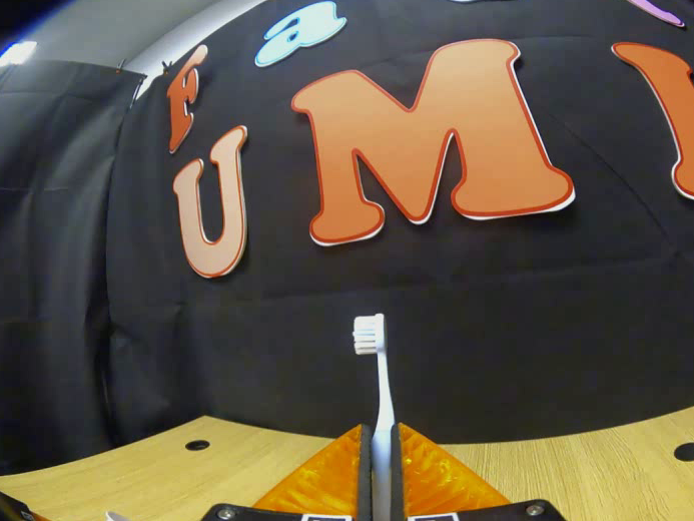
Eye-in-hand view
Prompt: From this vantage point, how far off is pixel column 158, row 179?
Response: About 71 cm from the camera.

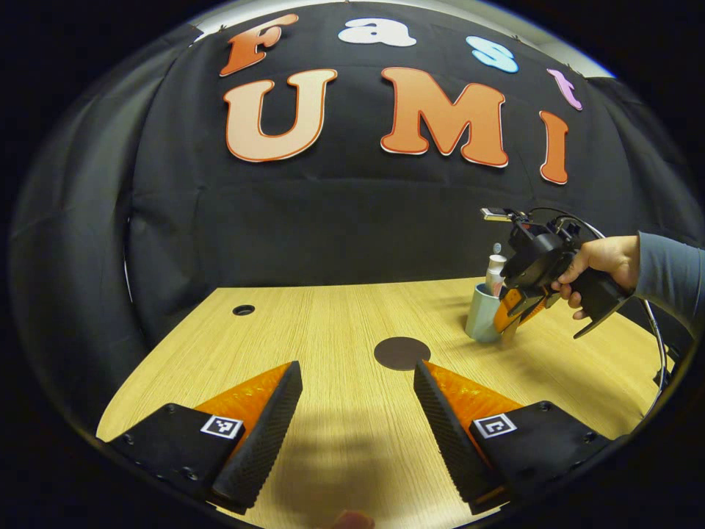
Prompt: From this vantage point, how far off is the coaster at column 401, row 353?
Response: About 38 cm from the camera.

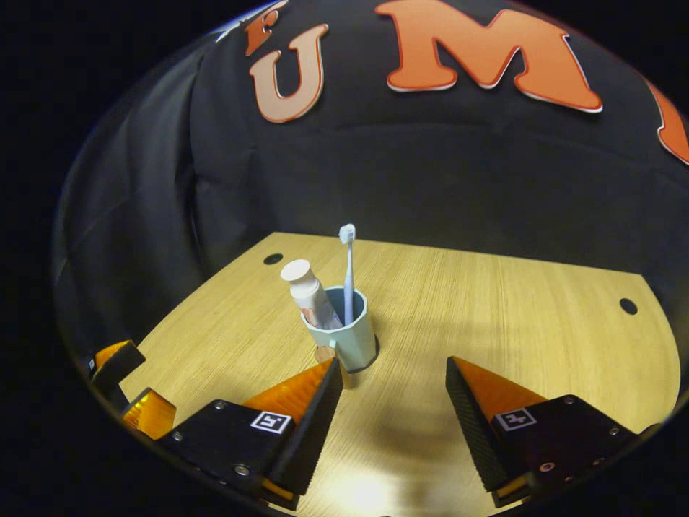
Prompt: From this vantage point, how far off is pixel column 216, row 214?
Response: About 72 cm from the camera.

